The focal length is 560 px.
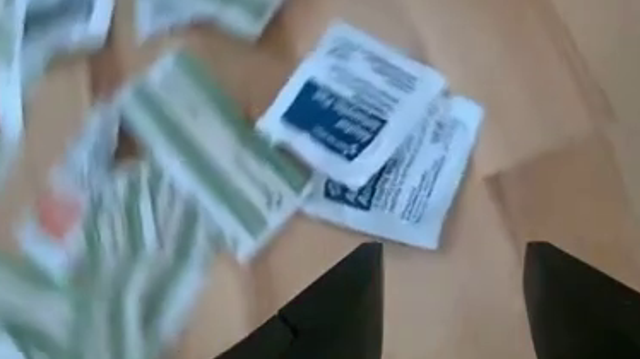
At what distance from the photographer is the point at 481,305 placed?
159mm

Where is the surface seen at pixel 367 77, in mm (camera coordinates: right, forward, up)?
(17, 190, 35)

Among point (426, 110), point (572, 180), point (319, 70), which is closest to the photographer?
point (572, 180)

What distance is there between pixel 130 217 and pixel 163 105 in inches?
1.74

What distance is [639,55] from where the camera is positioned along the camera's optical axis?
157 mm

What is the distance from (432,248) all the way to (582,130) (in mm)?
59

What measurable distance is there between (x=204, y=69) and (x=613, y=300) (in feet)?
0.599

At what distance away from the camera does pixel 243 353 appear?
0.066 m

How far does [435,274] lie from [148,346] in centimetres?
10.1

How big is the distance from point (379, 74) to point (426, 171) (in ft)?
0.131

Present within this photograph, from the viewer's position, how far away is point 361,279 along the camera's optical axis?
87 millimetres

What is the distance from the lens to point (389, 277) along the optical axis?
172 mm

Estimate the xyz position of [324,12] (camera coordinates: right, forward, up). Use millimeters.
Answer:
(2, 207, 62)

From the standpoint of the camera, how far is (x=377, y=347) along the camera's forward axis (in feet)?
0.306

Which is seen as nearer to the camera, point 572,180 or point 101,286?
point 572,180

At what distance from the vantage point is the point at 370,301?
0.085 m

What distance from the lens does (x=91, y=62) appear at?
0.247 meters

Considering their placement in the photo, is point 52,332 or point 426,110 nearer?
point 426,110

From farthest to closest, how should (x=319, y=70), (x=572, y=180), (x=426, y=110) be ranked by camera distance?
1. (x=319, y=70)
2. (x=426, y=110)
3. (x=572, y=180)

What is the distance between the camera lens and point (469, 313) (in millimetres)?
159

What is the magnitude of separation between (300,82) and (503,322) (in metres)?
0.107

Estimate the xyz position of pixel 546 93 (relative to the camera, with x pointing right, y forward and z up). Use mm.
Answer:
(72, 166, 27)
